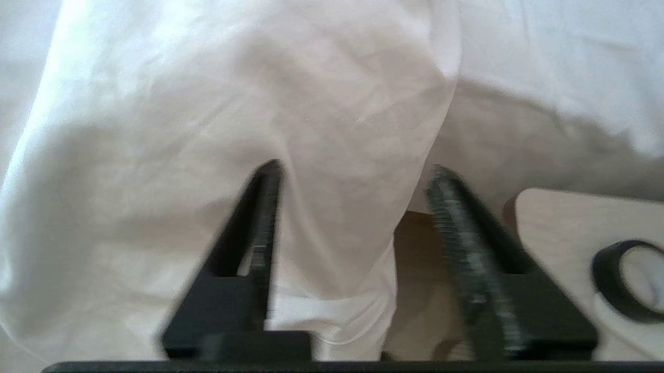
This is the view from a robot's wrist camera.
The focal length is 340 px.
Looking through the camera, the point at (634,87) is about 0.277 m away.
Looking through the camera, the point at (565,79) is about 0.269 m away.
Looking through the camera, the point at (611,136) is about 0.287 m away.
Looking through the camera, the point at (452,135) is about 0.292 m away.
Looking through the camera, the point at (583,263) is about 0.270 m away.
